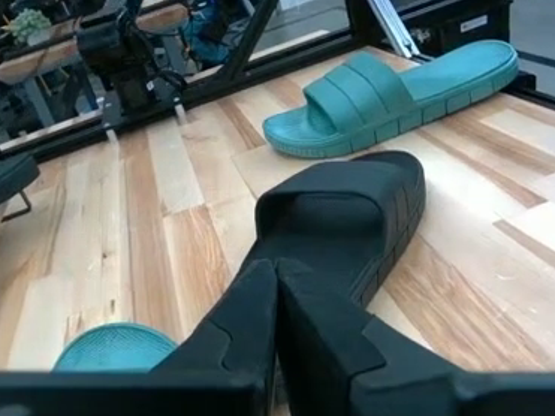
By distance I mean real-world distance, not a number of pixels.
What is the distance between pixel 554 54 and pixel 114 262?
3.042 metres

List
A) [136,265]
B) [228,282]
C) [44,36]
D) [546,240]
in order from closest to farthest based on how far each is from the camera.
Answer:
[546,240] → [228,282] → [136,265] → [44,36]

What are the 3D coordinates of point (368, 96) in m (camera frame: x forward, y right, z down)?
(0.467, 0.085, -0.106)

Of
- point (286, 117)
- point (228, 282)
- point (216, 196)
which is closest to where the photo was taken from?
point (228, 282)

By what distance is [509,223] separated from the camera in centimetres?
34.6

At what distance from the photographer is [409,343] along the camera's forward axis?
68mm

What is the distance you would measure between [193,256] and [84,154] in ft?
1.209

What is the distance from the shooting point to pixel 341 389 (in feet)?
0.203

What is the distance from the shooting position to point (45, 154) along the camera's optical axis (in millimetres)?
699

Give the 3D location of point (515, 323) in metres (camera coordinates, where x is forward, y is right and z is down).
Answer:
(0.277, 0.128, 0.063)

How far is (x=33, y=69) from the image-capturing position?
6.081 feet

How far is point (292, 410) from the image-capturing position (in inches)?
3.45

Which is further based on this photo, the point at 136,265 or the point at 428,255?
the point at 136,265

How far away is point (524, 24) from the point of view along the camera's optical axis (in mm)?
3345

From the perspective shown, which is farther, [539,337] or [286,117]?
[286,117]

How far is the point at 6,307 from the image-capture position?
15.77 inches

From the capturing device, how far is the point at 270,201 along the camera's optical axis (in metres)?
0.345

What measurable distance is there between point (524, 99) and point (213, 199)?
0.320m

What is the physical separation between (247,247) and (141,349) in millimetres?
134

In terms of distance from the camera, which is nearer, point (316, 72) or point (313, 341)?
point (313, 341)

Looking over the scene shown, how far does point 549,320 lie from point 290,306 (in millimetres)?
242

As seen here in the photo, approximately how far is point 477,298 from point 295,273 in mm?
237

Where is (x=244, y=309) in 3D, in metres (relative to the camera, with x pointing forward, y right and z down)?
(0.076, -0.005, 0.016)
